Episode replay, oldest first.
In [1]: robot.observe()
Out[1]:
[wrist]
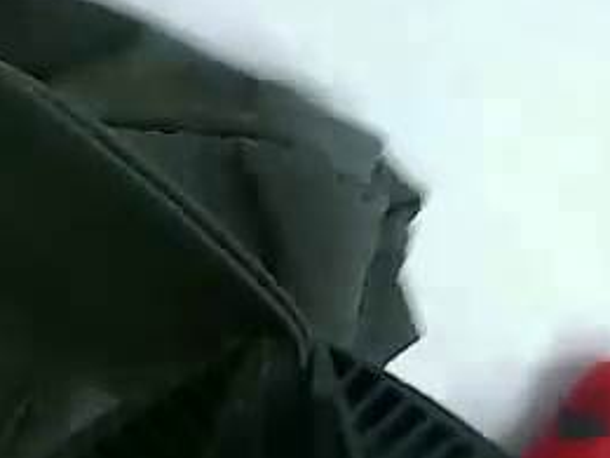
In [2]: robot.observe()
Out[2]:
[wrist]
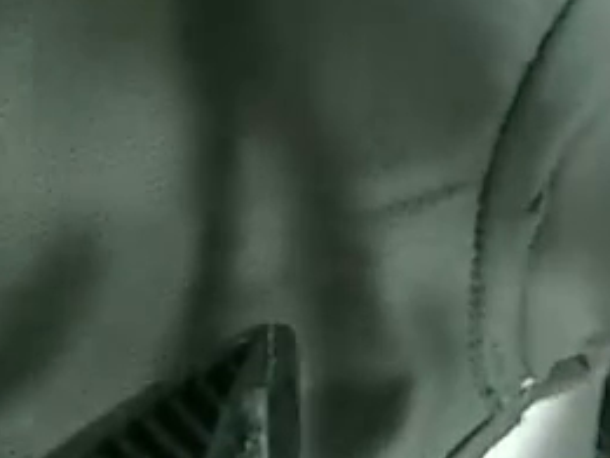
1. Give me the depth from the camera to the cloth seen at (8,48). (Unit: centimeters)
about 15.1cm
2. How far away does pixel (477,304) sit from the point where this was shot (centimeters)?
about 15.5cm
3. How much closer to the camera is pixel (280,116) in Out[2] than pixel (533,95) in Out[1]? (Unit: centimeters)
8.6cm
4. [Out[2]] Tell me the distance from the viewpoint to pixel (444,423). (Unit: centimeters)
about 16.2cm
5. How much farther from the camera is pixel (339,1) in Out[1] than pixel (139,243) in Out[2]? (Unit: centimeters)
6.9cm
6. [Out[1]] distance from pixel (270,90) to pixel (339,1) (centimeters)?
about 2.6cm
